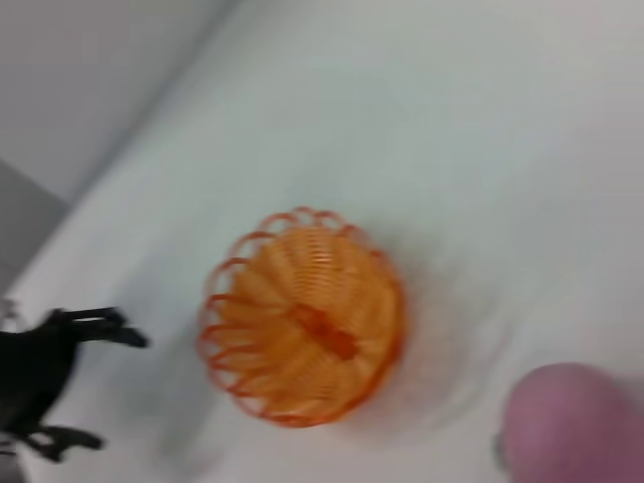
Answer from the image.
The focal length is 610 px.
Is the spot at pixel (312,153) more remote from the camera than the spot at pixel (122,117)? Answer yes or no.
=> No
How long would a straight line from the spot at pixel (312,153) to the spot at pixel (33,39) be?
=> 440 mm
Length of the straight line joining the spot at pixel (113,240) and the spot at pixel (573,244)?
=> 522 mm
how far past the spot at pixel (573,244) is the spot at pixel (33,39), depth-wise
=> 427 mm
Please tell me whether the spot at pixel (250,459) or the spot at pixel (113,240) is farther from the camera.
=> The spot at pixel (113,240)
